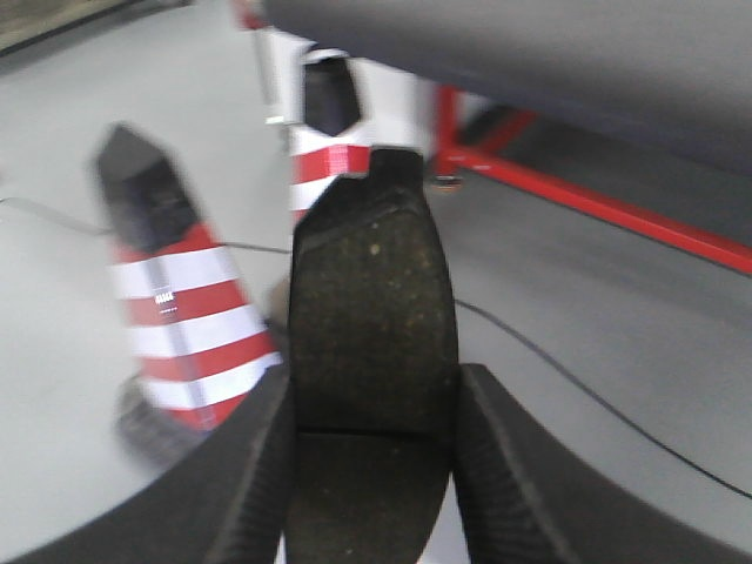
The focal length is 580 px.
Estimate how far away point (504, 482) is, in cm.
8.8
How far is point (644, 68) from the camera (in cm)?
65.0
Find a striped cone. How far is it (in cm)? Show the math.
Position in the image: (202, 343)
Endpoints: (122, 299), (223, 247)
Apparent size = √((223 − 122)² + (299 − 247)²) = 114 px
Real size ≈ 18.0 cm
Depth = focal length × real size / apparent size = 580 × 18.0 / 114 = 91.6 cm
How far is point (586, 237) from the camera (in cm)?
155.4
